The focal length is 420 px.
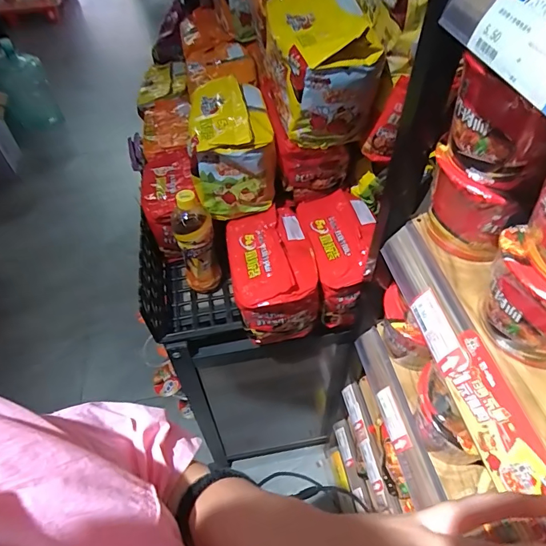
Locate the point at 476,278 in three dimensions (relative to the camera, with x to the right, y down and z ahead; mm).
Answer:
(228, 6, 464)

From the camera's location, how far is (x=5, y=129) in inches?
90.29

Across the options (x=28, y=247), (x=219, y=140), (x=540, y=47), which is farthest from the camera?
(x=28, y=247)

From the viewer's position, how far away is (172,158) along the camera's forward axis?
838 millimetres

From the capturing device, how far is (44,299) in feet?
6.110

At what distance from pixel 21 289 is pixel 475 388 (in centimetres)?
197.1

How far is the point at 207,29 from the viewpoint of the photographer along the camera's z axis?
2.891 feet

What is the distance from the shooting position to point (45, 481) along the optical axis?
21.6 centimetres

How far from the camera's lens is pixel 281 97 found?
668 mm

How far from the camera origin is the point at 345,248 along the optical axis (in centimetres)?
68.9

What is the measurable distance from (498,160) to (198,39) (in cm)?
74.9

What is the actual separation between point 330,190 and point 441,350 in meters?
0.391

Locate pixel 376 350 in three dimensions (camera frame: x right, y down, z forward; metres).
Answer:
(0.179, 0.134, 0.718)

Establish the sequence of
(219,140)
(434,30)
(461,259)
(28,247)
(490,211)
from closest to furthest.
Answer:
(434,30), (490,211), (461,259), (219,140), (28,247)

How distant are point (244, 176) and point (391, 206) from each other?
0.263 meters

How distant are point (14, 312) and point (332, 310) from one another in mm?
1612

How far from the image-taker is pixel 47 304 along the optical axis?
1.844 meters

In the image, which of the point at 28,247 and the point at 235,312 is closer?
the point at 235,312

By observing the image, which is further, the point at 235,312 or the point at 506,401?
the point at 235,312

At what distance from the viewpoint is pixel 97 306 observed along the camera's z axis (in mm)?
1814

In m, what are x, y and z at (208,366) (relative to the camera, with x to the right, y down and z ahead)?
(-0.127, 0.185, 0.824)

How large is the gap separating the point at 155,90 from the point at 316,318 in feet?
2.438

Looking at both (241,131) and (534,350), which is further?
(241,131)
